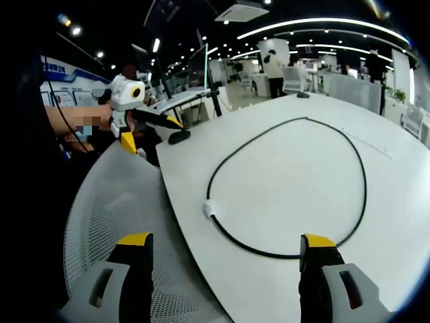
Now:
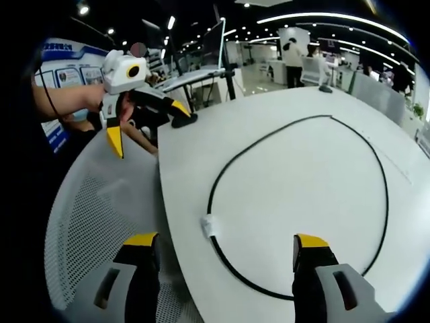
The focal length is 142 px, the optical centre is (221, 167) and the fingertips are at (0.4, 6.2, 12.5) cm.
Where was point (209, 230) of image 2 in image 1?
[209, 210]
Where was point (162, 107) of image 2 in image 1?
[159, 121]
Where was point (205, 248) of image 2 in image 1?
[207, 226]
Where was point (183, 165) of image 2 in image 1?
[182, 172]
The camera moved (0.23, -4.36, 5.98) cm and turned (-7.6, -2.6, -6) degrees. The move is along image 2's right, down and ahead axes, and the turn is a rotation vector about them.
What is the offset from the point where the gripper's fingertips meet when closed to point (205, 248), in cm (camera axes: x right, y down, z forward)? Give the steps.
Same point in image 1: (207, 226)
Lens distortion: too large to triangulate
Estimated depth ≈ 17.6 cm
Right of the camera ≈ -2.3 cm
Down from the camera ≈ 11.4 cm
Offset = (right, down, depth) - fingertips = (-2.3, 11.4, 17.6) - (0.4, 6.2, 12.5) = (-2.7, 5.2, 5.1) cm
If I closed now, would that point be between the fingertips? no
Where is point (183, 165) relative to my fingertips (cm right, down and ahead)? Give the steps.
Same point in image 1: (182, 172)
Lens distortion: small
Without the rotation = (182, 172) rotated by (7.6, 2.6, 6) degrees = (189, 149)
Disparity in y = 149 - 165 = -16 px
Pixels from centre = 149 - 167 = -18 px
Depth = (focal length × move down - pixels from centre × move ahead) / disparity = (142 × (-4.36) - (-18) × 5.98) / (-16) = (-619.12 - (-107.64)) / (-16) = -511.48 / (-16) = 32.0 cm
Right of the camera ≈ -8.8 cm
Down from the camera ≈ -0.3 cm
Offset = (right, down, depth) - fingertips = (-8.8, -0.3, 32.0) - (0.4, 6.2, 12.5) = (-9.2, -6.5, 19.5) cm
If I closed now, would that point be between the fingertips? no
